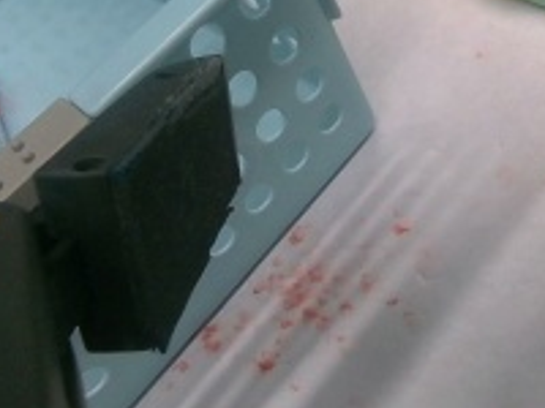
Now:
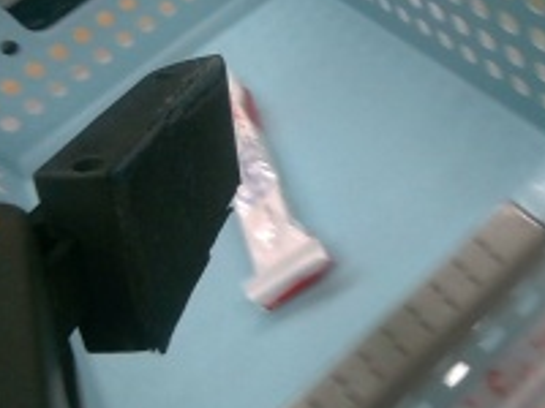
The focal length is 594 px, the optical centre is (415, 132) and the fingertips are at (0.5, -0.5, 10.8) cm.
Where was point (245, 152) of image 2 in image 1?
out of view
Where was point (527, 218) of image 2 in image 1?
[75, 112]
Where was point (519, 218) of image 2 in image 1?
[65, 113]
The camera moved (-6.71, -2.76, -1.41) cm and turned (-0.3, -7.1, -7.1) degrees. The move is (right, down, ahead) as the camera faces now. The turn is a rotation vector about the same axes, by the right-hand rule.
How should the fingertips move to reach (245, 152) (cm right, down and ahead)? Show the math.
Match in image 1: out of view, so can't triangulate
Depth by eye ≈ 24.6 cm
Right of the camera = (x - centre x) · depth / focal length = (245 - 415) · 24.6 / 594 = -7.0 cm
Down from the camera = (y - centre y) · depth / focal length = (152 - 132) · 24.6 / 594 = 0.8 cm
Offset = (right, down, depth) - fingertips = (-7.0, 0.8, 24.6) - (0.5, -0.5, 10.8) = (-7.5, 1.3, 13.8) cm
Between the fingers? no
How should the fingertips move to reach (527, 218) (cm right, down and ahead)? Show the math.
Match in image 1: (75, 112)
Lens distortion: small
Corrected for the turn = (75, 112) rotated by (0.3, 7.1, 7.1) degrees = (171, 75)
Disparity in x = 171 - 527 = -356 px
Pixels from centre = 171 - 415 = -244 px
Depth = (focal length · move right - pixels from centre · move ahead) / disparity = (594 · (-6.71) - (-244) · (-1.41)) / (-356) = (-3985.74 - 344.04) / (-356) = -4329.78 / (-356) = 12.2 cm
Right of the camera = (x - centre x) · depth / focal length = (527 - 415) · 12.2 / 594 = 2.3 cm
Down from the camera = (y - centre y) · depth / focal length = (218 - 132) · 12.2 / 594 = 1.8 cm
Offset = (right, down, depth) - fingertips = (2.3, 1.8, 12.2) - (0.5, -0.5, 10.8) = (1.8, 2.3, 1.4) cm
Between the fingers? no
